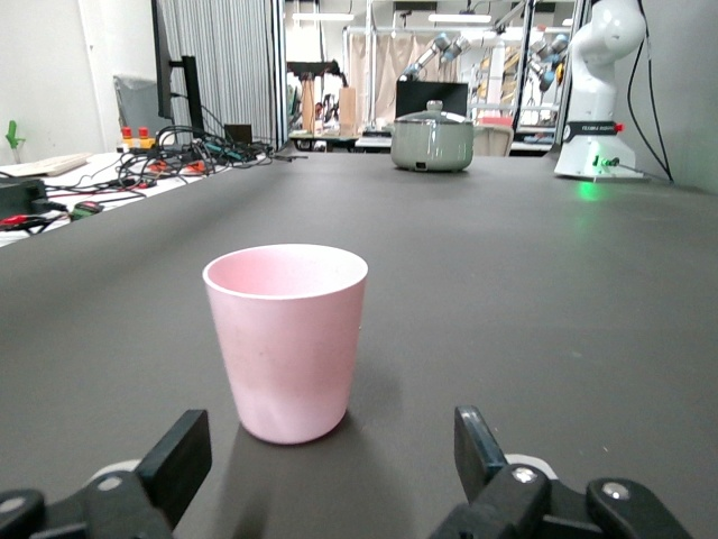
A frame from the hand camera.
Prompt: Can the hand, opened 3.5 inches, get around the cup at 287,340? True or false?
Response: True

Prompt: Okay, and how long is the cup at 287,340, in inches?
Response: 3.9 inches

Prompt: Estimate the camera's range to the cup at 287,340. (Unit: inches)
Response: 7.0 inches

